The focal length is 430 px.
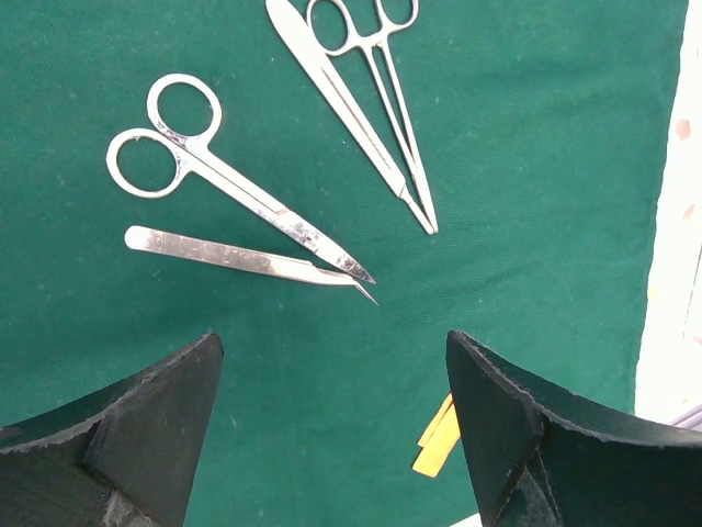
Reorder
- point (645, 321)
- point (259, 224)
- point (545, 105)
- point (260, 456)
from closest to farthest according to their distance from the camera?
1. point (259, 224)
2. point (260, 456)
3. point (545, 105)
4. point (645, 321)

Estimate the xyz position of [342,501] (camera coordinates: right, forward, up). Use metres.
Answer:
(-0.009, 0.256, -0.141)

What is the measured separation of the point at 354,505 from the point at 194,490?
99 millimetres

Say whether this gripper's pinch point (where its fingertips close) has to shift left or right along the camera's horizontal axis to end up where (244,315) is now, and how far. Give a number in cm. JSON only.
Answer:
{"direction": "left", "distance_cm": 4.6}

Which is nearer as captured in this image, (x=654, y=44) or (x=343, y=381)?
(x=343, y=381)

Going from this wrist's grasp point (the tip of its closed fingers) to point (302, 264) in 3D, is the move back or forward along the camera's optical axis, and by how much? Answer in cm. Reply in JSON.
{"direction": "forward", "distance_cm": 6.1}

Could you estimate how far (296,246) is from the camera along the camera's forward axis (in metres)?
0.208

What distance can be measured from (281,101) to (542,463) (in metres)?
0.171

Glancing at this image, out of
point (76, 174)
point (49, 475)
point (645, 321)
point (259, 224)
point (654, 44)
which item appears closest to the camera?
point (49, 475)

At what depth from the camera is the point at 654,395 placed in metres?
0.383

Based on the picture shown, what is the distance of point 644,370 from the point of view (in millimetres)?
366

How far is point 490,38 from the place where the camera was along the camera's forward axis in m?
0.226

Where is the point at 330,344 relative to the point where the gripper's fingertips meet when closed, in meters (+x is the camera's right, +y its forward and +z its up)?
(-0.006, 0.080, -0.017)

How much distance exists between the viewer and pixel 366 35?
0.651 ft

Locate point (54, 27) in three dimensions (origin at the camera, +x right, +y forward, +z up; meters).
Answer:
(-0.109, 0.152, 0.086)

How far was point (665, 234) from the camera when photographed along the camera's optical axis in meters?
0.335

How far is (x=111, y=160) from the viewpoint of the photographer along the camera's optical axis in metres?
0.168

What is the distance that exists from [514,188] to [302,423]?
0.183 m

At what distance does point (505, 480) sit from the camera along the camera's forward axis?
94 mm

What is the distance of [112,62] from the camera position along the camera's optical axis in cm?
16.1

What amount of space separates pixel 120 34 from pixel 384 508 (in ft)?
0.944

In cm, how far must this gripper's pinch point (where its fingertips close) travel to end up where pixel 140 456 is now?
7.1

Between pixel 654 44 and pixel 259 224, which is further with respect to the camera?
pixel 654 44

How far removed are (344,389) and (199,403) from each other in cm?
12.4

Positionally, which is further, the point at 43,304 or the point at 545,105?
the point at 545,105

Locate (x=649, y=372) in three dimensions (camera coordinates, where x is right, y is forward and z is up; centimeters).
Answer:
(25.6, 37.1, -9.3)

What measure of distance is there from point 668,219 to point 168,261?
1.179ft
